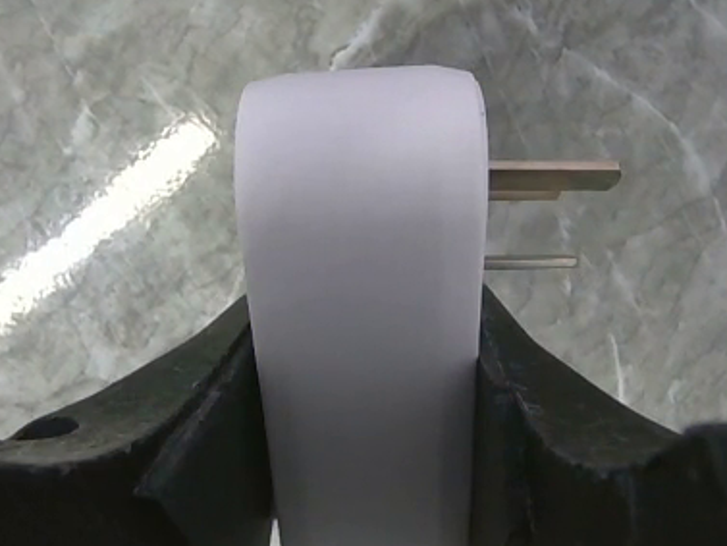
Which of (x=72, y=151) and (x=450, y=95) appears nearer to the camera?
(x=450, y=95)

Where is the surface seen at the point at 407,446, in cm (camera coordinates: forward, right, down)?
(11.8, 0.7, 2.6)

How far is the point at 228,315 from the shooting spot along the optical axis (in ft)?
0.399

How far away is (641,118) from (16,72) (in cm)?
19.6

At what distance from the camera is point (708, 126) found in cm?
22.9

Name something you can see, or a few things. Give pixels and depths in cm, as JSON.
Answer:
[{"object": "white plug", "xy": [357, 359], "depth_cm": 11.0}]

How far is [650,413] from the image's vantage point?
0.258 m

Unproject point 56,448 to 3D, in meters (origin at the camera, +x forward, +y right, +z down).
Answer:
(0.070, -0.027, 0.015)

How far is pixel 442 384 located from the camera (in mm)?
113

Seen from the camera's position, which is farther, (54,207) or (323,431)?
(54,207)

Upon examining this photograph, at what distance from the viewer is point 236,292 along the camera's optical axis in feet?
0.830

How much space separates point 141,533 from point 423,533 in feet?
0.224

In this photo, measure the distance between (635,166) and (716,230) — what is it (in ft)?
0.113

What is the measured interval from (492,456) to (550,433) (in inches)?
0.69

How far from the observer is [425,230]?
10.0cm

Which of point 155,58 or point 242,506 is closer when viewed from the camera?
point 242,506

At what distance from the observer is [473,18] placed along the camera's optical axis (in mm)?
224

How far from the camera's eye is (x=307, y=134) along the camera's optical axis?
0.323ft
